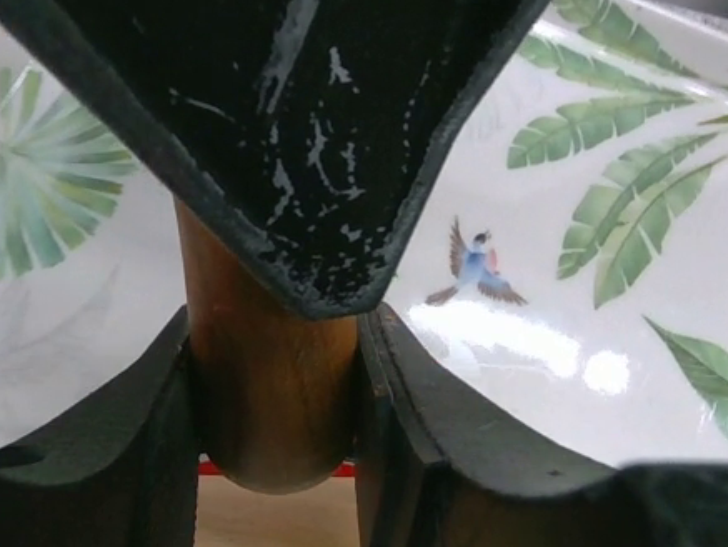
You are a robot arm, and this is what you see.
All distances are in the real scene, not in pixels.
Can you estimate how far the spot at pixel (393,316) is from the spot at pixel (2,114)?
16.3 cm
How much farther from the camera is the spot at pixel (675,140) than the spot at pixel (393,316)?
11.2 cm
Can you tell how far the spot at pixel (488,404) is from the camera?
9.7 cm
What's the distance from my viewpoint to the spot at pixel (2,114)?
22.5 cm
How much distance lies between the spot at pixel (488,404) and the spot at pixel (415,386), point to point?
1.1 cm
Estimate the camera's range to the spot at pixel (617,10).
25.6 cm
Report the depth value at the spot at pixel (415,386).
10.3 cm
